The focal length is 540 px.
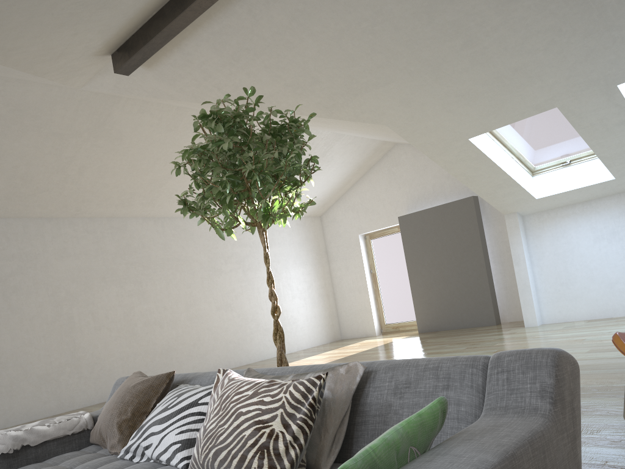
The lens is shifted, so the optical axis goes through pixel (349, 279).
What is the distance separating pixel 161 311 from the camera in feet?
29.1

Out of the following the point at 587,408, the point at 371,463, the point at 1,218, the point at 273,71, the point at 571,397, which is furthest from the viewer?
the point at 1,218

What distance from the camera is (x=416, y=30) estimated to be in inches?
189

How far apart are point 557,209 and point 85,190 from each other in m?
6.73

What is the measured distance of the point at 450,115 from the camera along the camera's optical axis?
593cm

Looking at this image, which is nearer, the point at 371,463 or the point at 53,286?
the point at 371,463

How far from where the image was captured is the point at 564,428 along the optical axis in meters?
1.35

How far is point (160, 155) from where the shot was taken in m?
7.65

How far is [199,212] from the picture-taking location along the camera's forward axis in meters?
2.77

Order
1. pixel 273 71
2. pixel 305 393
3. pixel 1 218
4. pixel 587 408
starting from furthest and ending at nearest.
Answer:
pixel 1 218
pixel 273 71
pixel 587 408
pixel 305 393

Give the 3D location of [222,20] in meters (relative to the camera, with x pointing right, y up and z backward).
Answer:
(-1.14, 2.32, -4.85)

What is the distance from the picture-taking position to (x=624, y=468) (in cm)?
229

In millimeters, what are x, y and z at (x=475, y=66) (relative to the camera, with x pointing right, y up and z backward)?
(1201, 2029, -5172)

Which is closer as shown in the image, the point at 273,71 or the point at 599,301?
the point at 273,71

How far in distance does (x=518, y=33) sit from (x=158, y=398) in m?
4.23

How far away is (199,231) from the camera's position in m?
9.64

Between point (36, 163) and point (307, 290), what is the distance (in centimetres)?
580

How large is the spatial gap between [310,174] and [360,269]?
347 inches

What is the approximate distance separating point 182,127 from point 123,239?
2291 mm

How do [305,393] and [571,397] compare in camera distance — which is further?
[305,393]

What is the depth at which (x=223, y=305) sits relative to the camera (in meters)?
9.79

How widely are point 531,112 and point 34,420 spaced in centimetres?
733

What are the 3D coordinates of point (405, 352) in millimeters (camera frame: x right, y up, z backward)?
(780, -1027, -7606)
